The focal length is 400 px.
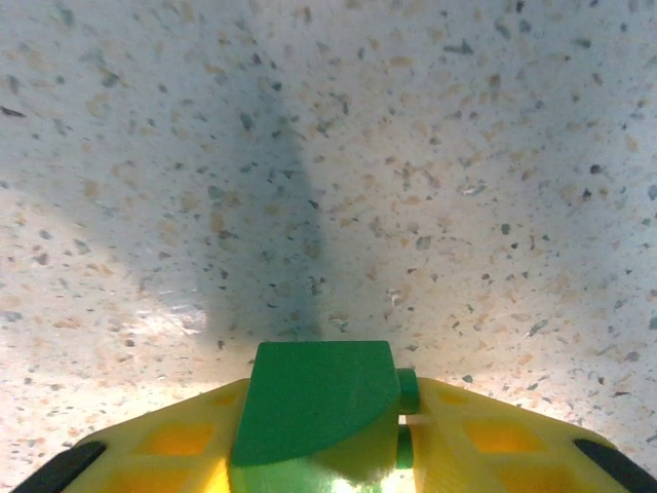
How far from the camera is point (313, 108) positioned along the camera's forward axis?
7.7cm

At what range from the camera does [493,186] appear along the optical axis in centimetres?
8.3

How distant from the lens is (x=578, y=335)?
0.097 meters

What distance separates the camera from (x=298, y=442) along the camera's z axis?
0.068 meters

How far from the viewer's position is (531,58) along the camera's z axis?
74 millimetres

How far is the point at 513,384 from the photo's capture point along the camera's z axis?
0.102 meters

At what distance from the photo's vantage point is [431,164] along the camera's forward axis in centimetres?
8.1

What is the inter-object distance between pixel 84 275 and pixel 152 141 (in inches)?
1.40

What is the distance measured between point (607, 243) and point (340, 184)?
0.061 meters

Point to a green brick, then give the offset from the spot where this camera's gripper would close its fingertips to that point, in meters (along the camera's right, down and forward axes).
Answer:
(313, 394), offset (-0.005, -0.007, -0.016)

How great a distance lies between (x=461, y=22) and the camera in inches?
2.82

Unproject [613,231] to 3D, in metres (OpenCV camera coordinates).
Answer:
(0.062, -0.004, 0.087)

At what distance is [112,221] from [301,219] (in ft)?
0.132

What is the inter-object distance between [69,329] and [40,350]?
1.1 cm

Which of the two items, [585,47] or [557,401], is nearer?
[585,47]

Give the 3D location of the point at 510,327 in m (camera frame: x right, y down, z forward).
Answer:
(0.043, 0.018, 0.096)
